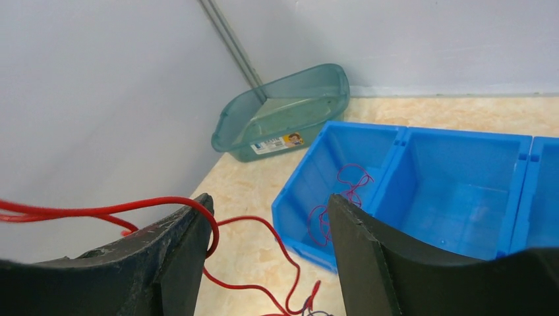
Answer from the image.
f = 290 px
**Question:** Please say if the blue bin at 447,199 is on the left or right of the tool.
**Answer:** Right

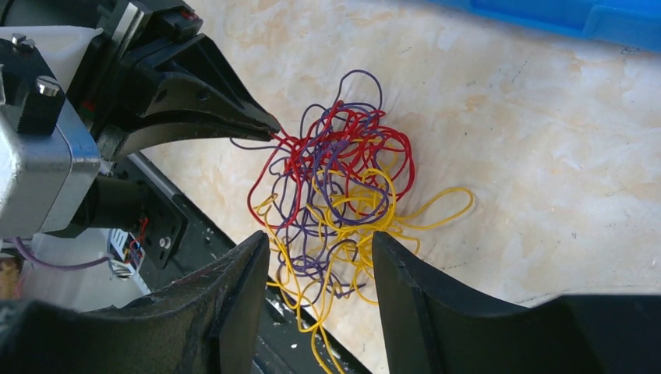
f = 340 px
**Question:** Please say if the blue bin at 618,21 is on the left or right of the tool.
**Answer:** Right

